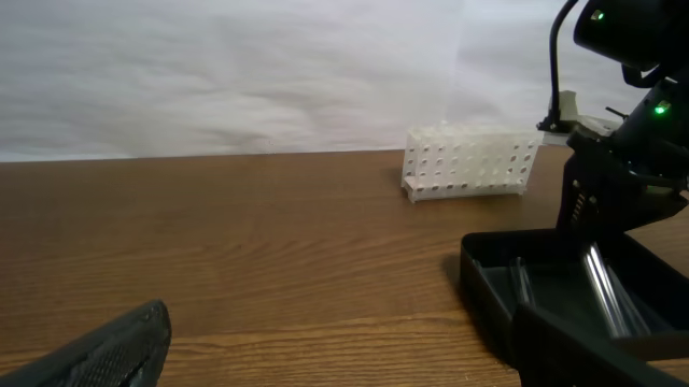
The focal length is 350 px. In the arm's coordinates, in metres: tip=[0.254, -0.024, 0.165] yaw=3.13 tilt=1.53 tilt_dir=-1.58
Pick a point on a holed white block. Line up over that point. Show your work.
Holed white block: pixel (472, 162)
Spot straight below the gripper: below the image
Error right in the image ≈ 0.174 m
Error up in the image ≈ 0.378 m
Image right, in the arm's axes = (cos(yaw), sin(yaw)) = (cos(3.13), sin(3.13)) = (-1.000, 0.012)
Image up, in the arm's axes = (-sin(yaw), cos(yaw)) = (-0.012, -1.000)
Move = error right * image right + error up * image up = 0.174 * (-1.000, 0.012) + 0.378 * (-0.012, -1.000) = (-0.179, -0.376) m
New position = tip + move = (0.254, -0.024) + (-0.179, -0.376) = (0.075, -0.400) m
Distance to move = sqrt((-0.179)^2 + (-0.376)^2) = 0.416 m
Already lined up (within 0.02 m)? 0.416 >= 0.02, so no
